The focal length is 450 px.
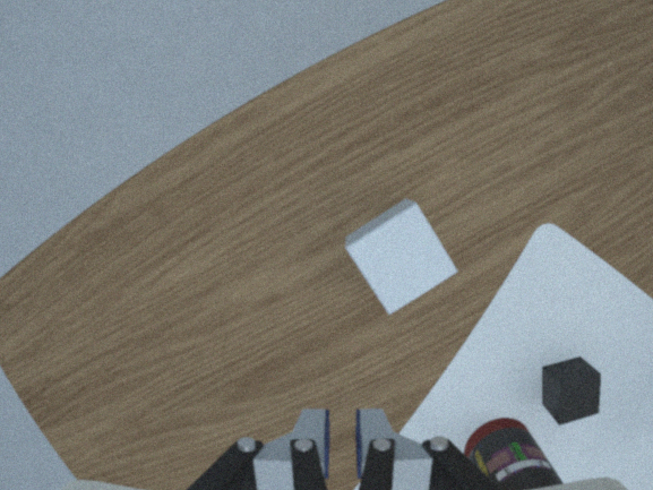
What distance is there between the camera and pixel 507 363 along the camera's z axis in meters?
0.298

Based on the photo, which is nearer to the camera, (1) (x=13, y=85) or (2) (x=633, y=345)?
(2) (x=633, y=345)

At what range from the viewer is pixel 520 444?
0.876 ft

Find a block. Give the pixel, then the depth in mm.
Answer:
[400,255], 244 mm

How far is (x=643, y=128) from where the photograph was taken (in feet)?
0.873

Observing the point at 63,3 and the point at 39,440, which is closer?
the point at 63,3

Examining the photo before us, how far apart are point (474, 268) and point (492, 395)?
99 mm

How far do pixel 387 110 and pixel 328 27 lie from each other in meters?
0.662

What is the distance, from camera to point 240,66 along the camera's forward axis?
85.5 centimetres

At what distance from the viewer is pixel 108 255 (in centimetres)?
30.1

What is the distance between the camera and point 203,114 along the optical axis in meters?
0.874

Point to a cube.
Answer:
[570,389]

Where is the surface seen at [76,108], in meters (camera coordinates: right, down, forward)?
(-0.575, -0.310, 0.884)

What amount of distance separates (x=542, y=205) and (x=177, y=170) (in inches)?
9.82

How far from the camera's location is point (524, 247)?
28.5 cm

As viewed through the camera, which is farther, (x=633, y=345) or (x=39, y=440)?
(x=39, y=440)

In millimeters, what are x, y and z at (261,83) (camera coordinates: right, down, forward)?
(-132, -326, 859)

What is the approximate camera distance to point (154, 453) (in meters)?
0.326

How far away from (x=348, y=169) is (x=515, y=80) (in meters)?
0.129
